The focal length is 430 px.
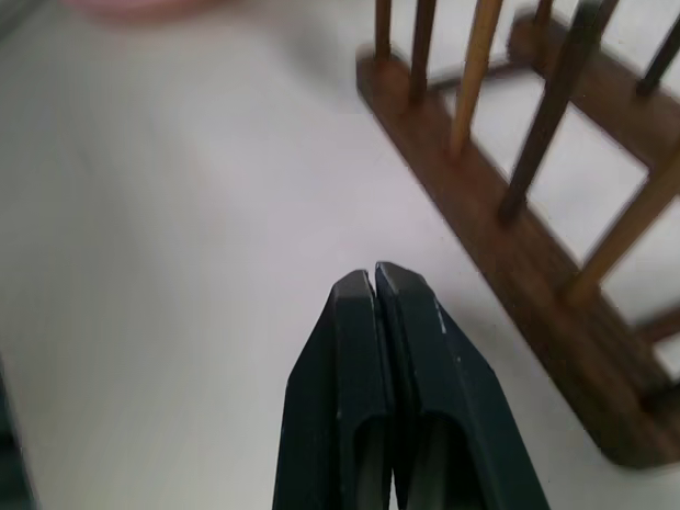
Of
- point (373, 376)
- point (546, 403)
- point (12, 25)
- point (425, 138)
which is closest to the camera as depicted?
point (373, 376)

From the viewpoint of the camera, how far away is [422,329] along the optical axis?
6.9 centimetres

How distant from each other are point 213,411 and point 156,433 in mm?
20

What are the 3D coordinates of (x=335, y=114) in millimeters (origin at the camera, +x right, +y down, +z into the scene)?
(-2, -72, 223)

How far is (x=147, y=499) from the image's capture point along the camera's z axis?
0.429ft

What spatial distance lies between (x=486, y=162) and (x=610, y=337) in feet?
0.267

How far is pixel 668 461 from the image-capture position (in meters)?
0.123

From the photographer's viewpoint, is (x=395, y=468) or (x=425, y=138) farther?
(x=425, y=138)

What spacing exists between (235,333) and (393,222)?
3.11 inches

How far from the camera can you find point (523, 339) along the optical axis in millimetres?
153

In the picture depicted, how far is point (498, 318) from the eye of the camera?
15.7 centimetres

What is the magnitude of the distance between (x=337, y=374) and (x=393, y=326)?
0.045 feet

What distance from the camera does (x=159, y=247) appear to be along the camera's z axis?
0.182 m

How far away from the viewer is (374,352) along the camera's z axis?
66 millimetres

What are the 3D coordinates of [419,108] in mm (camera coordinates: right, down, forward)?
(37, -69, 202)

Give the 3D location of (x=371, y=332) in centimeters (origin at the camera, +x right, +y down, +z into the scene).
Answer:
(0.5, 1.2, 6.9)

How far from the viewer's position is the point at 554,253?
156 mm

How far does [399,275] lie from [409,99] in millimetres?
147

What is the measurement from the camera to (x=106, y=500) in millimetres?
131

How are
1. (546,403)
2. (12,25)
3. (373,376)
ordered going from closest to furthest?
(373,376)
(546,403)
(12,25)

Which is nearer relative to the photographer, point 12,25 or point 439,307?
point 439,307

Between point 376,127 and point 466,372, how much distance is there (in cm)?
17.1

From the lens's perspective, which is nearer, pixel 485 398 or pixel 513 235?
pixel 485 398
